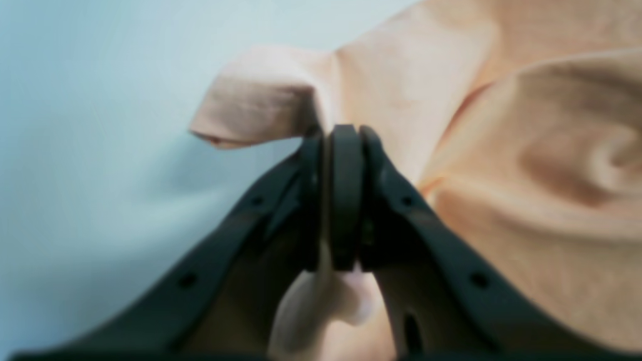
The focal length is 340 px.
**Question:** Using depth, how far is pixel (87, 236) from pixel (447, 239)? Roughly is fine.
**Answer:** Measured in 3D, the distance from pixel (87, 236) to pixel (447, 239) is 264 mm.

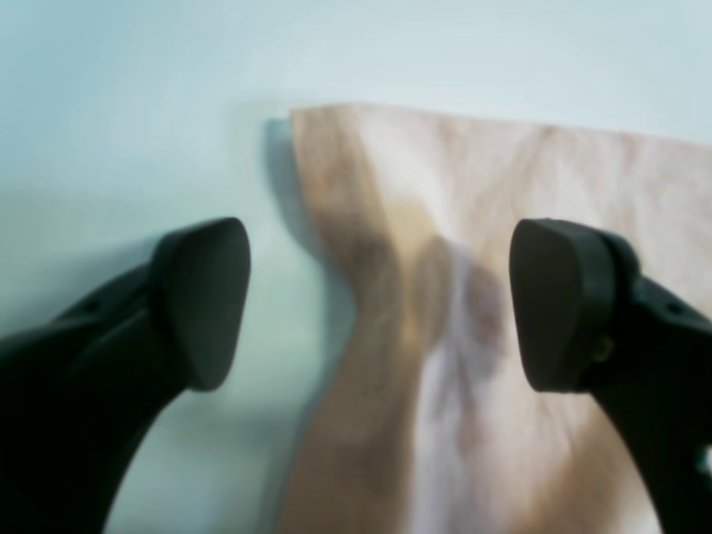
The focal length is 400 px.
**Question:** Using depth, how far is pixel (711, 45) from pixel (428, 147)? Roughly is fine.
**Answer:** Measured in 3D, the distance from pixel (711, 45) to pixel (428, 147) is 159 mm.

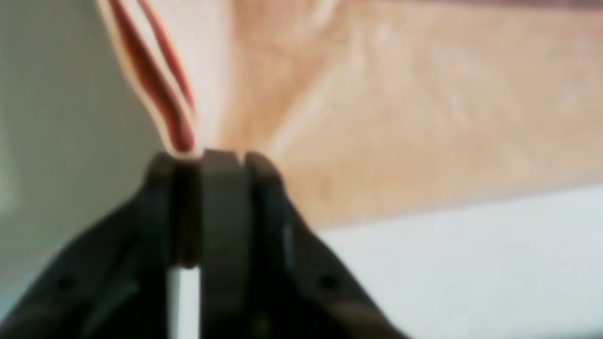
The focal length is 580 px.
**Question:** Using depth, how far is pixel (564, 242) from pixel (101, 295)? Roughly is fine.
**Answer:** Measured in 3D, the distance from pixel (564, 242) to pixel (101, 295) is 132 mm.

